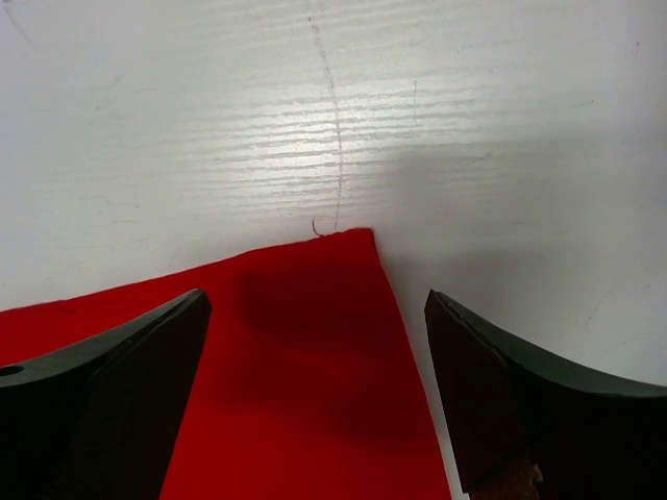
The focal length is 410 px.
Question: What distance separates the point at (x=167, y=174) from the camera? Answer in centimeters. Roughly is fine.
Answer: 17 cm.

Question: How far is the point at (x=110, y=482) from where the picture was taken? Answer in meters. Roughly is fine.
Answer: 0.09 m.

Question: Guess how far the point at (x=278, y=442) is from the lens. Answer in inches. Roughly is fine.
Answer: 7 in.

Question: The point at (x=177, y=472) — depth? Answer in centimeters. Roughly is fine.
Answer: 20 cm.

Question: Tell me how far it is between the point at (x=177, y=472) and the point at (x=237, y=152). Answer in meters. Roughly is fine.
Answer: 0.16 m.

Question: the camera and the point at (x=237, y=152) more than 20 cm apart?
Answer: No.

